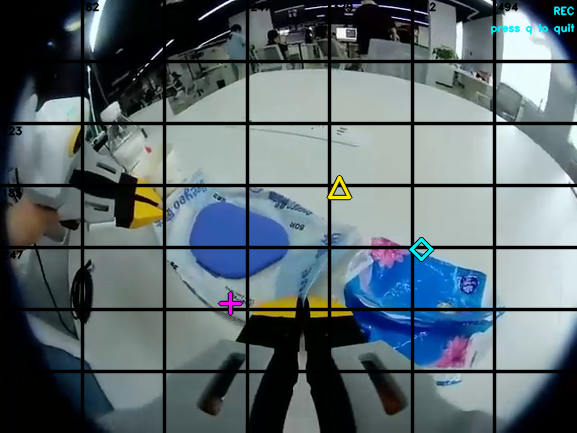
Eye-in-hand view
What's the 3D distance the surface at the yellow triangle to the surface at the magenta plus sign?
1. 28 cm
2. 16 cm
2
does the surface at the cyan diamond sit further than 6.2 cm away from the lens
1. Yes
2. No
1
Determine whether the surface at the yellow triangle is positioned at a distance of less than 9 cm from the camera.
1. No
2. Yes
1
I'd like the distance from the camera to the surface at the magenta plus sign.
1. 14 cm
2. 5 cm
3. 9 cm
1
